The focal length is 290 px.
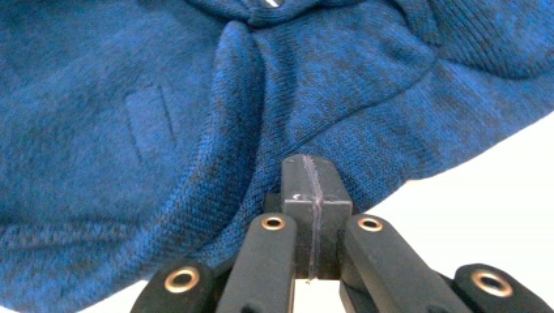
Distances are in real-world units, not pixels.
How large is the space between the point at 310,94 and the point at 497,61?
0.255 ft

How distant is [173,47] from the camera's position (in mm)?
143

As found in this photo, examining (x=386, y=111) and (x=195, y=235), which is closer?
(x=195, y=235)

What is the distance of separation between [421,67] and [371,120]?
0.119 ft

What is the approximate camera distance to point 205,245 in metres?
0.10

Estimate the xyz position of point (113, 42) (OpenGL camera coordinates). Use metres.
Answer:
(-0.083, 0.058, -0.144)

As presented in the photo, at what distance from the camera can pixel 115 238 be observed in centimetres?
10.3

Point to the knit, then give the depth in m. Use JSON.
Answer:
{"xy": [131, 131], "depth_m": 0.119}

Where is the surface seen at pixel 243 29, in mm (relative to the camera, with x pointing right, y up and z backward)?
(-16, 61, -135)

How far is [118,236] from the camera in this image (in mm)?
103

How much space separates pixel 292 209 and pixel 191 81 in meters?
0.09

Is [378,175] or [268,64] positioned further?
[268,64]

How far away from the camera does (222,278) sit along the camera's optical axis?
0.202 feet

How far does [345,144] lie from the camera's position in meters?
0.11

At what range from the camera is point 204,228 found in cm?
9.6

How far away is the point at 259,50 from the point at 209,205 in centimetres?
7.8

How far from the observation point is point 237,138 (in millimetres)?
106
